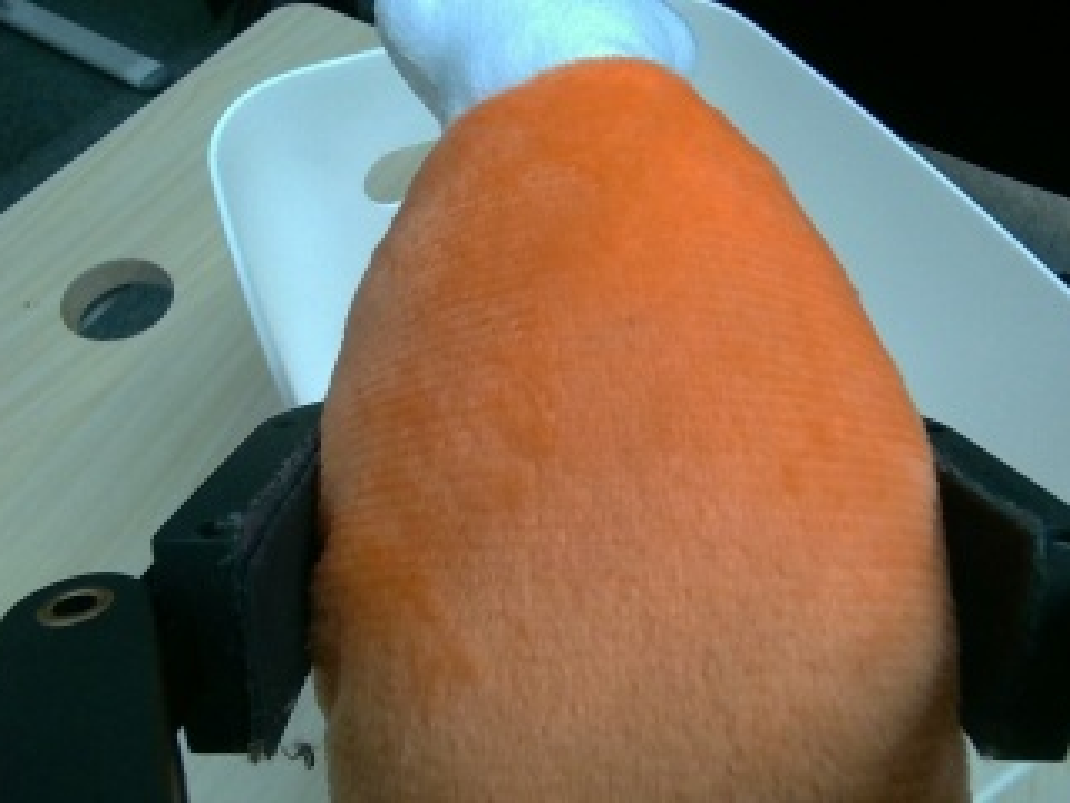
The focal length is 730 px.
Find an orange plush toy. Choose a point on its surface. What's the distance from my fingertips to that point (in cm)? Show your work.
Where the fingertips would meet: pixel (593, 450), depth ≈ 11.4 cm
Orange plush toy: pixel (633, 583), depth ≈ 6.0 cm
Forward = object depth - fingertip depth = 6.0 - 11.4 = -5.4 cm
Right of the fingertips ≈ -0.1 cm
Down from the fingertips ≈ 0.8 cm
Total distance = sqrt(forward^2 + right^2 + down^2) = sqrt((-5.4)^2 + (-0.1)^2 + 0.8^2) = 5.5 cm
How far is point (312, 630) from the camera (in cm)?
7.6
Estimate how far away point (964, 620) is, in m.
0.074
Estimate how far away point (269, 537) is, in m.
0.069
